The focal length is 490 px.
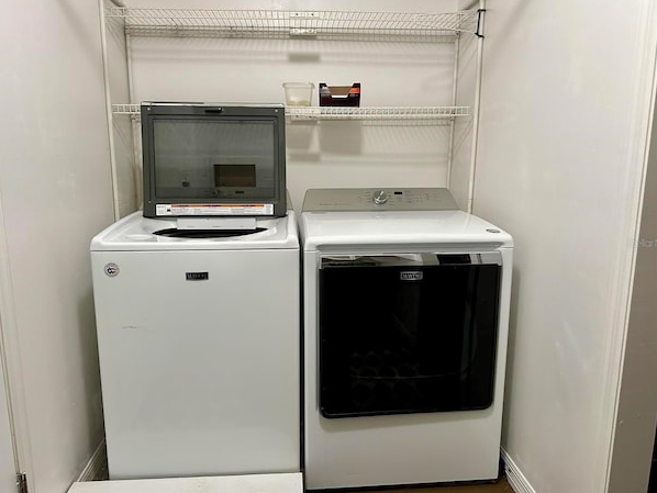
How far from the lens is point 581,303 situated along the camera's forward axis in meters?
1.51

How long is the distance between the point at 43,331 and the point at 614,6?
1.95m

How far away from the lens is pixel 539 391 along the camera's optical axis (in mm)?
1777

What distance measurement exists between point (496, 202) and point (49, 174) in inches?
68.0

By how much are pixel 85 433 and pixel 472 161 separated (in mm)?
2032

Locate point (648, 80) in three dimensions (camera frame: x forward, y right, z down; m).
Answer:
(1.21, 0.78, -0.41)

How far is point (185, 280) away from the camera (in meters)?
1.72

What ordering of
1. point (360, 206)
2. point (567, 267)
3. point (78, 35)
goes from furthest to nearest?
point (360, 206) > point (78, 35) > point (567, 267)

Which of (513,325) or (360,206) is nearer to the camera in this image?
(513,325)

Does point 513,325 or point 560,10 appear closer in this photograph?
point 560,10

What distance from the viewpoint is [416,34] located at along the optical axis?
2524 mm

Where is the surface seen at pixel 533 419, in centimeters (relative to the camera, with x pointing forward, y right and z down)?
(183, 76, 64)

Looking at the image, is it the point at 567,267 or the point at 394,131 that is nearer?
the point at 567,267

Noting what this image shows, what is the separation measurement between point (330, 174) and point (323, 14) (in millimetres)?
791

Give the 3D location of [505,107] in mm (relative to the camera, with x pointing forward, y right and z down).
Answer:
(2010, 724, -570)

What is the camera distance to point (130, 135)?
2.46 meters

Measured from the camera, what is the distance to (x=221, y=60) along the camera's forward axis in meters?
2.47

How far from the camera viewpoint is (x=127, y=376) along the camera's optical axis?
5.84ft

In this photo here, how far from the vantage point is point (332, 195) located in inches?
93.3

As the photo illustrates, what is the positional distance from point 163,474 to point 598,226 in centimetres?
174

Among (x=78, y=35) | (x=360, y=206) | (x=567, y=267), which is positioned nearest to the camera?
(x=567, y=267)

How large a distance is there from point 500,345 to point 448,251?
428 millimetres

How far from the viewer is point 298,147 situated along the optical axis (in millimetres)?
2592
